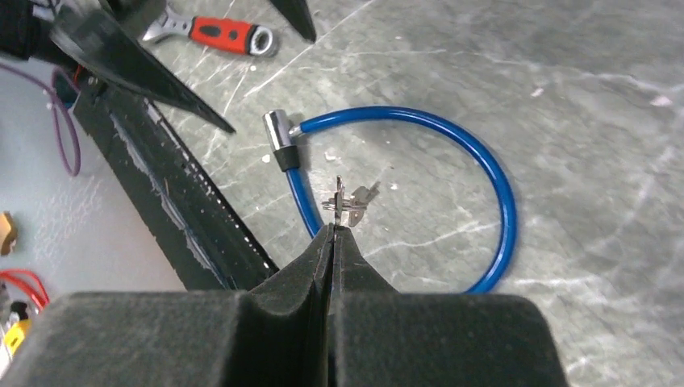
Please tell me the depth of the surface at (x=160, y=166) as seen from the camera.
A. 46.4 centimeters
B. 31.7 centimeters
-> A
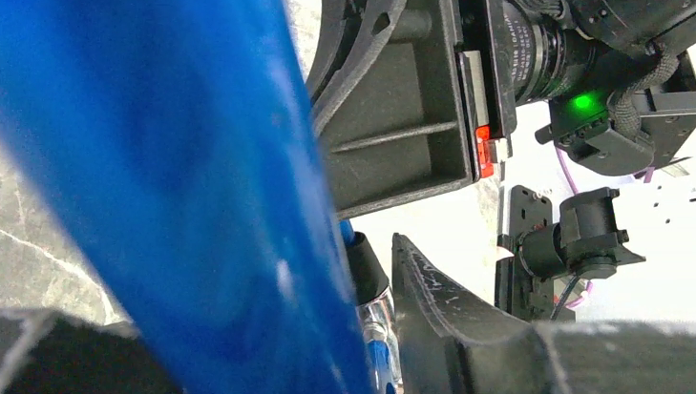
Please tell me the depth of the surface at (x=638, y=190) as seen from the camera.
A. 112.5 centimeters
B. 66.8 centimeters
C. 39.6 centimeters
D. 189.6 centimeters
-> C
